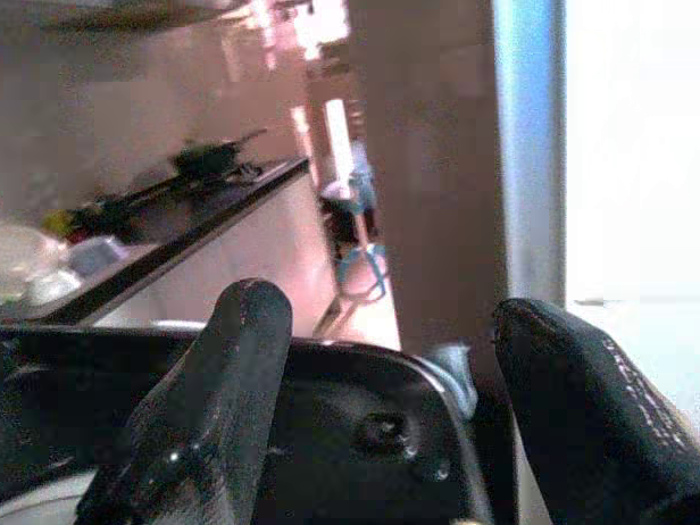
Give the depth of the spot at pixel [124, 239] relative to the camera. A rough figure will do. Its depth is about 104 cm.
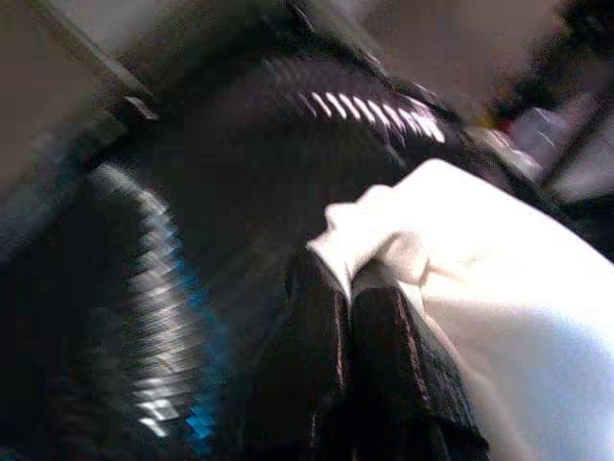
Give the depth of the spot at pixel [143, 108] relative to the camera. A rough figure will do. Its depth is about 36 cm.
